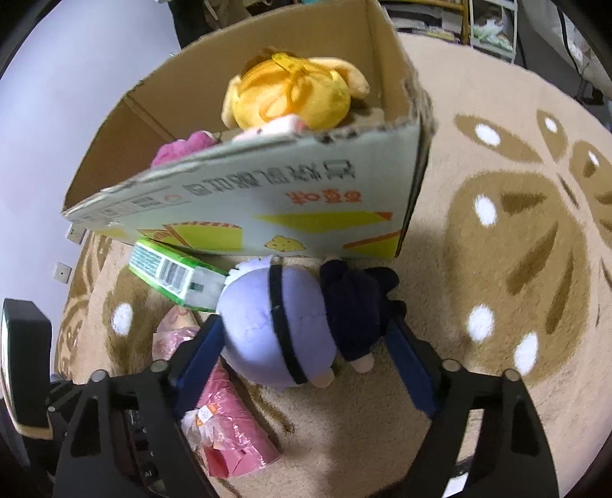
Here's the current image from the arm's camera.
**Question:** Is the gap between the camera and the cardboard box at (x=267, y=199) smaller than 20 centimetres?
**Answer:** Yes.

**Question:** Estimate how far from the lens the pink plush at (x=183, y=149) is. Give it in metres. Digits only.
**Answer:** 0.179

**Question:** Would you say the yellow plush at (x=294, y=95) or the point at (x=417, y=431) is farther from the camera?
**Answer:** yellow plush at (x=294, y=95)

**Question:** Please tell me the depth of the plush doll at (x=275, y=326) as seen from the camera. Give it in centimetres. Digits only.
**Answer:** 10.1

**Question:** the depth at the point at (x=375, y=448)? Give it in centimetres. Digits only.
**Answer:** 10.3

